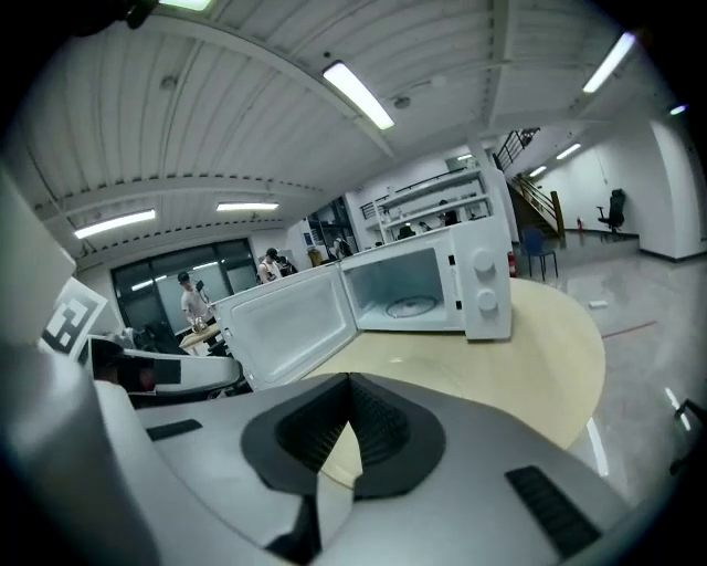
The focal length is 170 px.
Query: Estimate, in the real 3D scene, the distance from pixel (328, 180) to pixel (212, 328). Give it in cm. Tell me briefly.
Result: The vector from pixel (328, 180) to pixel (212, 328) has a length of 353.9 centimetres.
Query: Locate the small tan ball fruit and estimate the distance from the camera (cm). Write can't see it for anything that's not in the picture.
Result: can't see it
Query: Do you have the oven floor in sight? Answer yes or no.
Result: Yes.
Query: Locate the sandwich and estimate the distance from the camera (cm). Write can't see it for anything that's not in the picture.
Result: can't see it
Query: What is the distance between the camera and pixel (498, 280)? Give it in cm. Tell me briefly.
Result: Relative to the camera, pixel (498, 280) sits at a depth of 25.2 centimetres.
